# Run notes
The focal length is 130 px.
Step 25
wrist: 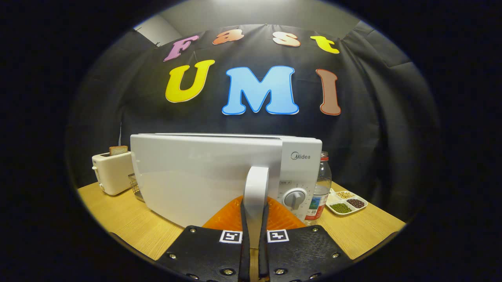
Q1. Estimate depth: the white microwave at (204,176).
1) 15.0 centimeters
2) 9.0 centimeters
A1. 1

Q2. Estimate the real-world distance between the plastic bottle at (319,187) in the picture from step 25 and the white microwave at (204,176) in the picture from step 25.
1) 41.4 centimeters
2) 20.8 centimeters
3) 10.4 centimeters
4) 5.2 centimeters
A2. 2

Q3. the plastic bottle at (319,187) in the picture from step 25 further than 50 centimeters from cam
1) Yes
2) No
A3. 2

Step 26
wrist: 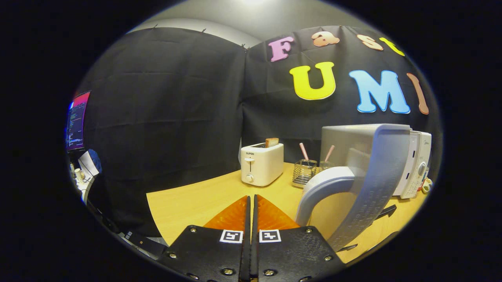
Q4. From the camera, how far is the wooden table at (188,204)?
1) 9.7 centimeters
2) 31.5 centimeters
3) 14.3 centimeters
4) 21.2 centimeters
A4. 2

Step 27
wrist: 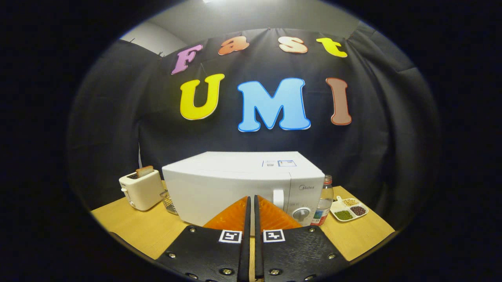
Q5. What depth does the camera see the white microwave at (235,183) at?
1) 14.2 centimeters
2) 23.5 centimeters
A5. 2

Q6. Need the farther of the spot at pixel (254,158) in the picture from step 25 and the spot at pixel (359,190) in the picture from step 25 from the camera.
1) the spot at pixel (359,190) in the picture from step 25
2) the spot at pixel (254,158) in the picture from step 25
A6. 1

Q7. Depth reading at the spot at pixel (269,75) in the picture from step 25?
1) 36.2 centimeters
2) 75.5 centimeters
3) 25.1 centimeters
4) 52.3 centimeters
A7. 4

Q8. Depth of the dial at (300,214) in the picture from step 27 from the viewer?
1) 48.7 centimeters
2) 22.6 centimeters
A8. 2

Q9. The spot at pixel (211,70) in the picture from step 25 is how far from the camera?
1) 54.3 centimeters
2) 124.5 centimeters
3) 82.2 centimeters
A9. 1

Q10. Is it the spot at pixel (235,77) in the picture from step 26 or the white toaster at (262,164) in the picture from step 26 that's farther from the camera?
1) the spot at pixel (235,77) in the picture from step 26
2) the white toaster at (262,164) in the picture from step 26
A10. 1

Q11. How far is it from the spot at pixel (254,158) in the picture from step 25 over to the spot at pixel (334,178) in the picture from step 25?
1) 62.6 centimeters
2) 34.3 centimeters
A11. 1

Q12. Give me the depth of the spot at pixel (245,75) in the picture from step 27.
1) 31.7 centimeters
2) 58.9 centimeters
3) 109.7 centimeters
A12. 2

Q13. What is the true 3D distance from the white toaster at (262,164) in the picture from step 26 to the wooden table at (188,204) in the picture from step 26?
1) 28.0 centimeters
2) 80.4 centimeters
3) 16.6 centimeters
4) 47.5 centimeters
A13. 1

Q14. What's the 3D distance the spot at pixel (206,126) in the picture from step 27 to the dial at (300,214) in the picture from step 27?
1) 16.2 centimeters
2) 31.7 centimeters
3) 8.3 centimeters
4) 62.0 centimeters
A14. 4

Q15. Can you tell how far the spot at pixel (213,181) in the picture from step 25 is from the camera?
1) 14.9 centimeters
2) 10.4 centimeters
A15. 1

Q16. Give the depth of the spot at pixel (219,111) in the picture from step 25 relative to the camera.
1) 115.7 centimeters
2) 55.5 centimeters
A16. 2

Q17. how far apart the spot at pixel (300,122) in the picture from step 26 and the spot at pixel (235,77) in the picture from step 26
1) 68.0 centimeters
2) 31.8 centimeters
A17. 1

